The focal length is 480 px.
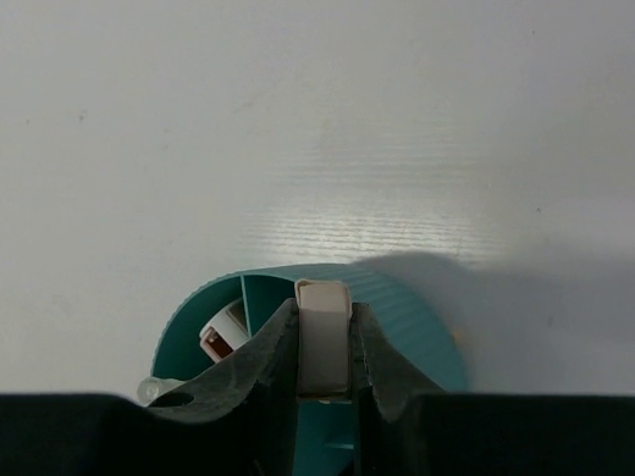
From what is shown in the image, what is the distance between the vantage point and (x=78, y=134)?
0.425 metres

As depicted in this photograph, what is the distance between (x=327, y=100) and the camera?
295 millimetres

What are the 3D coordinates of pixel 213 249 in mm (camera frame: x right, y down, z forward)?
(-74, 8, 348)

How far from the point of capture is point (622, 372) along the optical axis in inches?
8.50

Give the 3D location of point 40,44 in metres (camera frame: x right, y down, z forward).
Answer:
(-0.250, -0.175, 0.450)

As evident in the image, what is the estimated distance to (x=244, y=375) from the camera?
0.286ft

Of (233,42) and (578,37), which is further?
(233,42)

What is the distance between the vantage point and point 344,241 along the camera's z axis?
0.957 ft

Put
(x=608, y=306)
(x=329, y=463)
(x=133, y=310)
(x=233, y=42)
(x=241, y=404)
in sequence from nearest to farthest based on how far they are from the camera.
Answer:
(x=241, y=404) → (x=329, y=463) → (x=608, y=306) → (x=233, y=42) → (x=133, y=310)

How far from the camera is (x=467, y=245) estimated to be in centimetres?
25.3

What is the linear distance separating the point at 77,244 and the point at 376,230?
288mm

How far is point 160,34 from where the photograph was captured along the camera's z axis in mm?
369

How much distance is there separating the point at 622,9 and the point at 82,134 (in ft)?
1.313

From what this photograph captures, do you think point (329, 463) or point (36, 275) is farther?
point (36, 275)

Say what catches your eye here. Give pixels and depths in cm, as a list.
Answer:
- small white eraser [322,327]: 12.6 cm

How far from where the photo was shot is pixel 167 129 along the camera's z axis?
36.7 cm

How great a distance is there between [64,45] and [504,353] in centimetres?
43.5

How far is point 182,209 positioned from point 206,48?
0.381 ft
